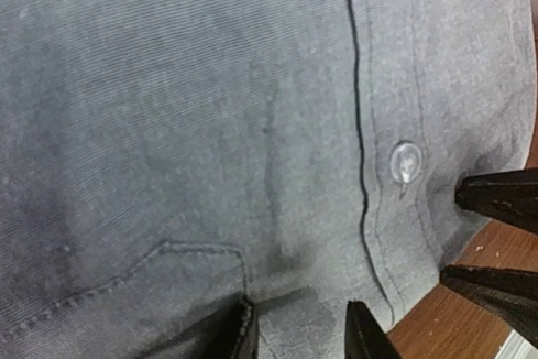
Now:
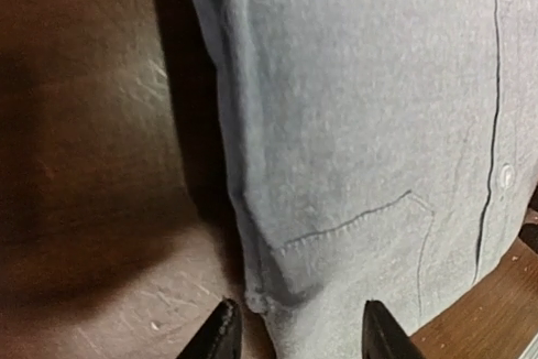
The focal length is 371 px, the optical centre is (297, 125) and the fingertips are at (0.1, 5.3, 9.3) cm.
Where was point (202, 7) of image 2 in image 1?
out of view
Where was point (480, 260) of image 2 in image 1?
[388, 291]
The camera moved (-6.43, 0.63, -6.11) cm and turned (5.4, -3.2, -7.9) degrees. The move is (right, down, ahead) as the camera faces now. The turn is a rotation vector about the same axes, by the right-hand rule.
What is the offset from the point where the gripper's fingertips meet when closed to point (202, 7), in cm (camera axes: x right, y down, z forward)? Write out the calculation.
In image 1: out of view, so can't triangulate
Depth ≈ 9.4 cm
Right of the camera ≈ -2.5 cm
Down from the camera ≈ -3.2 cm
From the fingertips = (right, down, depth) − fingertips = (-2.5, -3.2, 9.4) − (0.1, 5.3, 9.3) = (-2.6, -8.5, 0.1) cm
Between the fingers? no
